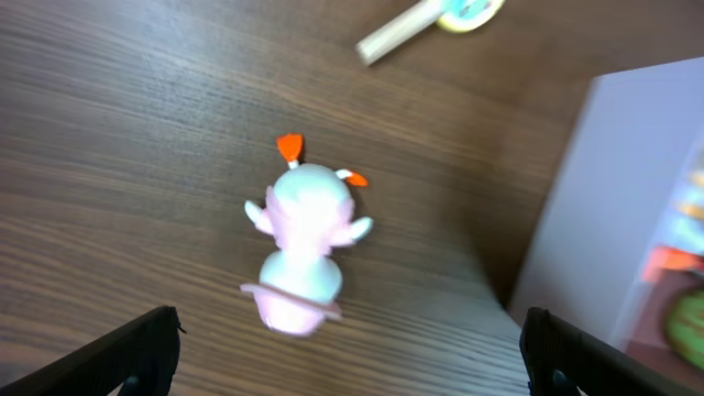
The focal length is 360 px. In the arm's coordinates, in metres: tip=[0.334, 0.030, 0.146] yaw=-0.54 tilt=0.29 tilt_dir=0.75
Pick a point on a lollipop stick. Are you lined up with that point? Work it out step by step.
Lollipop stick: pixel (402, 28)
Going straight down, the gripper lands at: (334, 219)
Gap right in the picture ≈ 0.041 m
Gap up in the picture ≈ 0.116 m
Picture right, in the arm's axes = (cos(yaw), sin(yaw)) = (cos(-0.54), sin(-0.54)) = (0.858, -0.514)
Picture up, in the arm's axes = (-sin(yaw), cos(yaw)) = (0.514, 0.858)
Move = gap right · picture right + gap up · picture up = 0.041 · (0.858, -0.514) + 0.116 · (0.514, 0.858) = (0.095, 0.078) m
New position = tip + move = (0.334, 0.030) + (0.095, 0.078) = (0.429, 0.108) m
Distance to move = √(0.095² + 0.078²) = 0.123 m
Lined up (within 0.02 m)? 0.123 ≥ 0.02, so no
